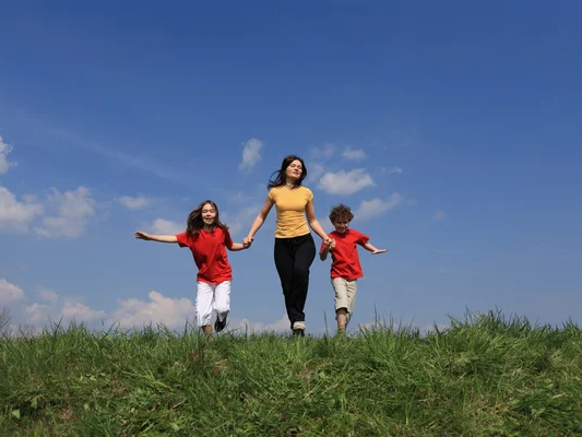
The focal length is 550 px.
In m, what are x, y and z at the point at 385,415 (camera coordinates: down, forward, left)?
(1.88, 5.25, -0.91)

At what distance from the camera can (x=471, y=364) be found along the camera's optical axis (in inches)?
233

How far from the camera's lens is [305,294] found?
28.4 feet

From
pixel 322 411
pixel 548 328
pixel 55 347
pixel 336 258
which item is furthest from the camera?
pixel 336 258

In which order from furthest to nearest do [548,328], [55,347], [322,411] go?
[548,328] > [55,347] > [322,411]

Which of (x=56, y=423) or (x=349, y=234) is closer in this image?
(x=56, y=423)

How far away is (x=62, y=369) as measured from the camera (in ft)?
19.8

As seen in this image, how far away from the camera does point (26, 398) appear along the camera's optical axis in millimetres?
5674

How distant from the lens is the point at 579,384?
5.79m

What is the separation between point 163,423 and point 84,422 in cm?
76

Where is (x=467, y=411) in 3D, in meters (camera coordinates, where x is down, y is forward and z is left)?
(1.85, 5.28, -1.70)

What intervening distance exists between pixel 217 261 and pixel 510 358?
4501 mm

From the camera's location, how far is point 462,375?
5.75m

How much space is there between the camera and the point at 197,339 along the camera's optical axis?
248 inches

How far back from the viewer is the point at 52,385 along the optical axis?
5.81m

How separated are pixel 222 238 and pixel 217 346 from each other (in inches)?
105

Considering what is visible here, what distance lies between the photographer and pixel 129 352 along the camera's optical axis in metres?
6.33

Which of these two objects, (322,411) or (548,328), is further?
(548,328)

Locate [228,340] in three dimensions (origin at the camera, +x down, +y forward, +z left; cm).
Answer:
(146, 660, 75)

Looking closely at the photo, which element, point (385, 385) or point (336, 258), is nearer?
point (385, 385)

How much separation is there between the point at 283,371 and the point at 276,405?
0.47 metres

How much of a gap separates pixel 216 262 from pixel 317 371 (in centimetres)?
343

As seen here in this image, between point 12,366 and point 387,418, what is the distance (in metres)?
4.06
